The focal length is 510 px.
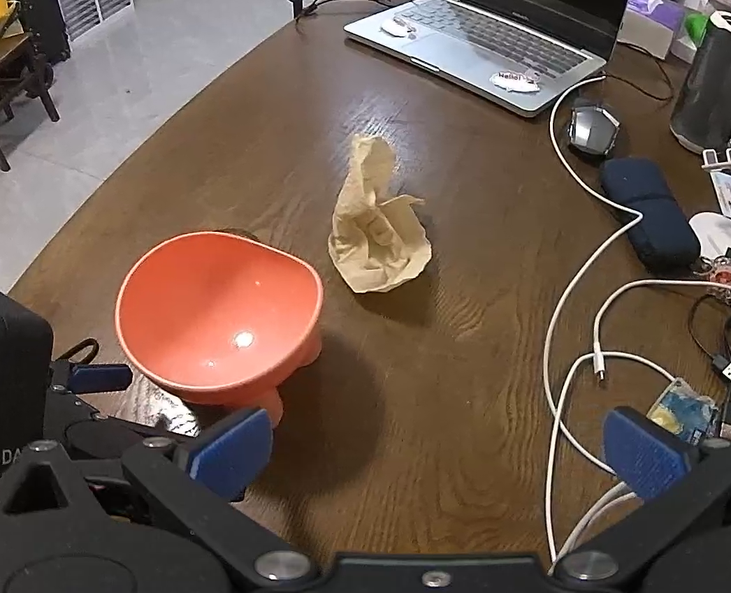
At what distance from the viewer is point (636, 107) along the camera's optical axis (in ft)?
1.926

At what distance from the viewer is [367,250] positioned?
424 millimetres

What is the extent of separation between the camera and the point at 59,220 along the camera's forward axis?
152.5 centimetres

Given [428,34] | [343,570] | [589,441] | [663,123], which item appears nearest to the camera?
[343,570]

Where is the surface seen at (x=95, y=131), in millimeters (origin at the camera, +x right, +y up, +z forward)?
(-1085, 632, 1809)

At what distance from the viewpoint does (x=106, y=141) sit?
1.761 m

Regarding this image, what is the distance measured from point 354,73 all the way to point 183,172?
256mm

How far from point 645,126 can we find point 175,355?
57.8 cm

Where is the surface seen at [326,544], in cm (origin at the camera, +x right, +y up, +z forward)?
(-2.9, -15.5, 30.4)

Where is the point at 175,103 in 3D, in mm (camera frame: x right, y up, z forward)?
(-759, 738, 1865)

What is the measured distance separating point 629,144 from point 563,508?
0.429m

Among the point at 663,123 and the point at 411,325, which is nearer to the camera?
the point at 411,325

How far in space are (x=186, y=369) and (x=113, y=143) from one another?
5.723 feet

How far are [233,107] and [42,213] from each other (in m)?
1.361

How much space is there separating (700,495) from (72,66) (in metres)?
2.884

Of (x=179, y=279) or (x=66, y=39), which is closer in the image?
(x=179, y=279)

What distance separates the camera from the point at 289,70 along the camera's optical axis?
639 mm

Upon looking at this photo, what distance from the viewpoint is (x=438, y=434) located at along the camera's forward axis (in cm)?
34.7

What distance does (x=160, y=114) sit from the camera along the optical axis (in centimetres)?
182.9

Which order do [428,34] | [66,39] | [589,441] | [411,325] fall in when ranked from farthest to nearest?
[66,39], [428,34], [411,325], [589,441]

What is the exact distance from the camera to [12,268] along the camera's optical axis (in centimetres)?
141.4

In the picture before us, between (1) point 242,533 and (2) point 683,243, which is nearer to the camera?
(1) point 242,533

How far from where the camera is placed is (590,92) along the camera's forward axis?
0.603 meters
